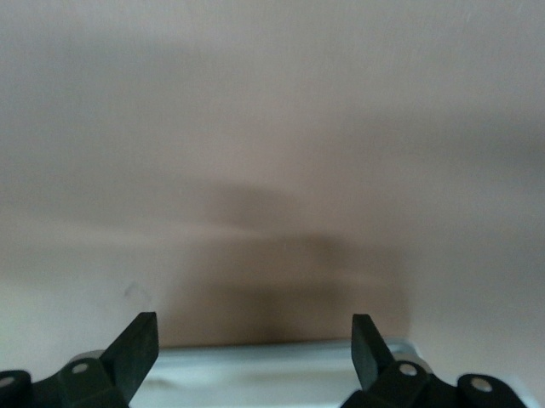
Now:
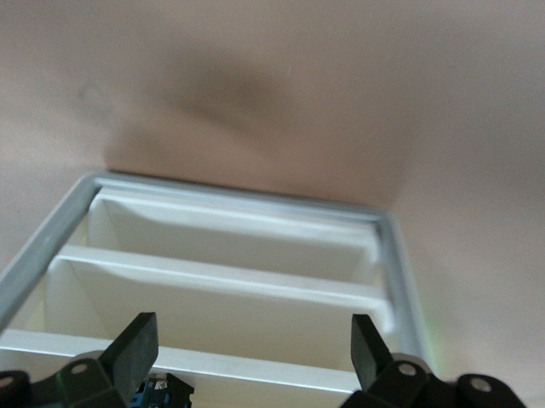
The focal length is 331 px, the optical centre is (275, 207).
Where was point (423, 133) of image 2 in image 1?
[411, 267]
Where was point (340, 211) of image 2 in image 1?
hidden
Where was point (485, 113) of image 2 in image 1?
[456, 241]
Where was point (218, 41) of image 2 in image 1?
[226, 237]
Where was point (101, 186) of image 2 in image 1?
hidden
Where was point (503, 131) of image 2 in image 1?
[478, 250]
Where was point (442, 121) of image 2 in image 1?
[422, 254]
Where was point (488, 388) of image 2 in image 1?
on the gripper
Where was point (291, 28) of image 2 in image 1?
[279, 218]
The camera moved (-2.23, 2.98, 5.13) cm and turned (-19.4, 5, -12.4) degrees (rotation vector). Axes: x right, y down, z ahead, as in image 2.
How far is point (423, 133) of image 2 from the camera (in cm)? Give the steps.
Same point in image 1: (411, 267)
Lens distortion: small
With the camera's turn undone = (411, 267) rotated by (19.4, -5, 12.4) degrees = (373, 178)
Disparity in x = 373 - 423 = -50 px
Pixels from centre = 373 - 275 = 98 px
Depth = (focal length × move right - pixels from centre × move ahead) / disparity = (331 × (-2.23) - 98 × 5.13) / (-50) = (-738.13 - 502.74) / (-50) = -1240.87 / (-50) = 24.8 cm
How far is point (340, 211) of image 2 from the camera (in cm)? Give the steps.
Same point in image 1: hidden, so can't triangulate
Depth by eye ≈ 30.0 cm
